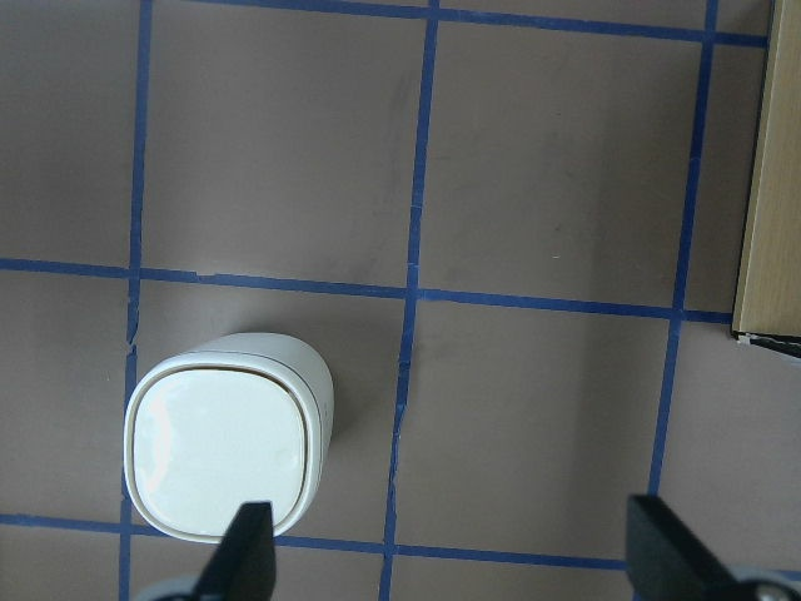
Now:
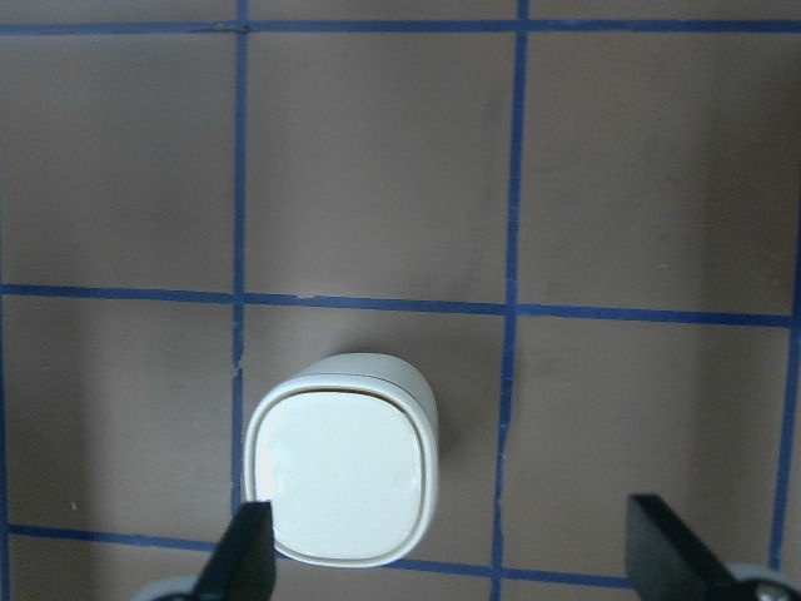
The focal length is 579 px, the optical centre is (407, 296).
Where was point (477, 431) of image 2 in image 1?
[374, 412]
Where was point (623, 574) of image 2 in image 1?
[509, 550]
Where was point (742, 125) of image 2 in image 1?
[635, 125]
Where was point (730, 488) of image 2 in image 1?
[610, 469]
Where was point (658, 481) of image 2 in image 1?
[544, 462]
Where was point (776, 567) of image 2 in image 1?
hidden
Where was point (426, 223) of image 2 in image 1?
[329, 204]
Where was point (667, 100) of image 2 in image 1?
[567, 97]
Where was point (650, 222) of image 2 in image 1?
[546, 214]
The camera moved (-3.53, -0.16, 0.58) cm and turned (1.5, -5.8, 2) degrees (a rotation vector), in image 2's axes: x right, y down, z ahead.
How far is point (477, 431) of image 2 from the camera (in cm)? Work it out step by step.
Same point in image 1: (374, 412)
Lens distortion: small
Without the rotation = (374, 412) rotated by (-1.5, 5.8, -2) degrees = (437, 428)
Shift in x = 437 − 477 = -40 px
Pixels from centre = 437 − 407 = 30 px
Depth = (focal length × move right − pixels from centre × move ahead) ÷ shift = (579 × (-3.53) − 30 × 0.58) ÷ (-40) = (-2043.87 − 17.4) ÷ (-40) = -2061.27 ÷ (-40) = 51.5 cm
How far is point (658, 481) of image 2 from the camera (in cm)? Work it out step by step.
Same point in image 1: (544, 462)
Lens distortion: small
Without the rotation = (544, 462) rotated by (-1.5, 5.8, -2) degrees = (615, 478)
Shift in x = 615 − 658 = -43 px
Pixels from centre = 615 − 407 = 208 px
Depth = (focal length × move right − pixels from centre × move ahead) ÷ shift = (579 × (-3.53) − 208 × 0.58) ÷ (-43) = (-2043.87 − 120.64) ÷ (-43) = -2164.51 ÷ (-43) = 50.3 cm
